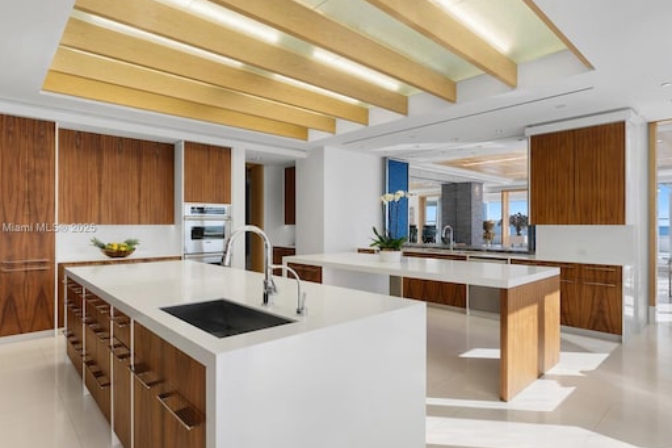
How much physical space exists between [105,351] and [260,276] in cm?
104

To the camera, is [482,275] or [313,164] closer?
[482,275]

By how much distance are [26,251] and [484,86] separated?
199 inches

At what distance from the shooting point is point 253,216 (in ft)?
25.9

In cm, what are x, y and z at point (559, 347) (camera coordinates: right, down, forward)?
(218, 120, 385)

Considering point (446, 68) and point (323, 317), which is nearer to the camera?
point (323, 317)

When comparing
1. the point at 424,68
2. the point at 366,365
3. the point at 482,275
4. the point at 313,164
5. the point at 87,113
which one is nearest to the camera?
the point at 366,365

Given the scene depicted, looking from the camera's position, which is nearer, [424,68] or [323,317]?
[323,317]

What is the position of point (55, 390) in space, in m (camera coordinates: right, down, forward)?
(-2.10, 1.25, 3.08)

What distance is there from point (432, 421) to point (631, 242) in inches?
140

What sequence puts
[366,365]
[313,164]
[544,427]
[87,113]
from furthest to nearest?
[313,164] > [87,113] > [544,427] > [366,365]

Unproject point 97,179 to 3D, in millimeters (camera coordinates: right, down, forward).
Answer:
(-2978, -556, 5157)

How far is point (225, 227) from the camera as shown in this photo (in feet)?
19.4

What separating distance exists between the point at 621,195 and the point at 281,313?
168 inches

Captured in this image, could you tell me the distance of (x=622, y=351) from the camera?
3.89 meters

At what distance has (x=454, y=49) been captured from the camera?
9.45 feet

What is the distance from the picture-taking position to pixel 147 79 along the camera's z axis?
3959 mm

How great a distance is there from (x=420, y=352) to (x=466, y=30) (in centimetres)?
235

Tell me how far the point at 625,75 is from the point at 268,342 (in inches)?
147

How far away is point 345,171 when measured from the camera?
270 inches

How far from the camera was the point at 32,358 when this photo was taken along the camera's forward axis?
383 centimetres

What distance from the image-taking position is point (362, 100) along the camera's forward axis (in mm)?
4114

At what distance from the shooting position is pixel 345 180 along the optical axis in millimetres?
6855
